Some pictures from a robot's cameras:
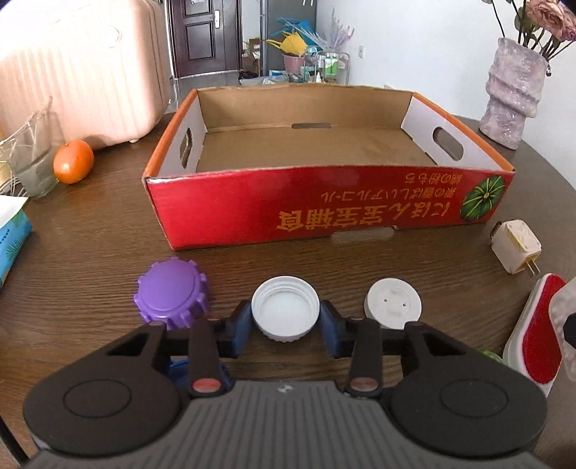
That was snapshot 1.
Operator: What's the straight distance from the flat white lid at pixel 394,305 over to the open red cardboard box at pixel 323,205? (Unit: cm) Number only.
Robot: 8.6
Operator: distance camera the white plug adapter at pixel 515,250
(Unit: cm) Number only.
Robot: 18.3
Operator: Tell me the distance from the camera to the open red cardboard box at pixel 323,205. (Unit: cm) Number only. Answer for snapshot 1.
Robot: 19.1
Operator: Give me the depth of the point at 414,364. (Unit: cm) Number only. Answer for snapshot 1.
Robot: 7.2
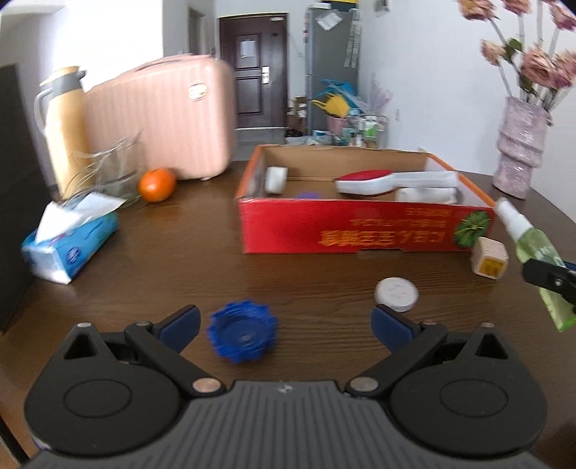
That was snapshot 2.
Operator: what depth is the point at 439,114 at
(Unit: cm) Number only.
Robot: 114.3
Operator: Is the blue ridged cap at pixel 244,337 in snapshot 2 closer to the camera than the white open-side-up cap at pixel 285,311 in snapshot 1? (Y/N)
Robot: N
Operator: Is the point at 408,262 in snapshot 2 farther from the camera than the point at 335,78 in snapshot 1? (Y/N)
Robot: N
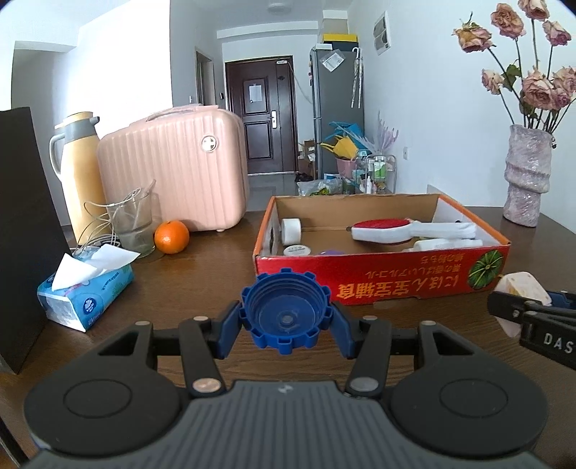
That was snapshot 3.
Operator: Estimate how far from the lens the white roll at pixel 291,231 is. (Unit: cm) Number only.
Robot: 42.7
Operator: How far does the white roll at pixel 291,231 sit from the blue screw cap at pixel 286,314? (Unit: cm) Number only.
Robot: 28.9
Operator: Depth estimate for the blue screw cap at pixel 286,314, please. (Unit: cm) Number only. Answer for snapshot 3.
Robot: 14.3
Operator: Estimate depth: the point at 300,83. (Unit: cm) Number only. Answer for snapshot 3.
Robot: 407.5
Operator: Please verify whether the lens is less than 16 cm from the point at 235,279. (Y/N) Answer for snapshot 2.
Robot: N
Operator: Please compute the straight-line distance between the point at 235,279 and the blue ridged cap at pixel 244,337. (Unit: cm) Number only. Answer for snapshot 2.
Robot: 8.4
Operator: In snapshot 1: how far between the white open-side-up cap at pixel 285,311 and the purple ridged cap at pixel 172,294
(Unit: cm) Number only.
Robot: 7.4
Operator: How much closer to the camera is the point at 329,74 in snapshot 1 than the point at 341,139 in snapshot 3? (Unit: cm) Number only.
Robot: 96.0
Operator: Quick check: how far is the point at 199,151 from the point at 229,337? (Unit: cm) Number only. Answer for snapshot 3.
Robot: 41.2
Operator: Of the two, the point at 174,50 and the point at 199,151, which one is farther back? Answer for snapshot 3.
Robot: point at 174,50
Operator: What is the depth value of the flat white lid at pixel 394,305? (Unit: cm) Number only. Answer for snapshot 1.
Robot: 16.7
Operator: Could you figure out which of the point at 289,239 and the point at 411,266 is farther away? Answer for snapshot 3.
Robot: point at 289,239
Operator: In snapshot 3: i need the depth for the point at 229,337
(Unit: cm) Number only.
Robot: 10.7
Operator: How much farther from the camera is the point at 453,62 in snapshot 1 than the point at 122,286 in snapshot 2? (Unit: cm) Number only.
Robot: 44.7
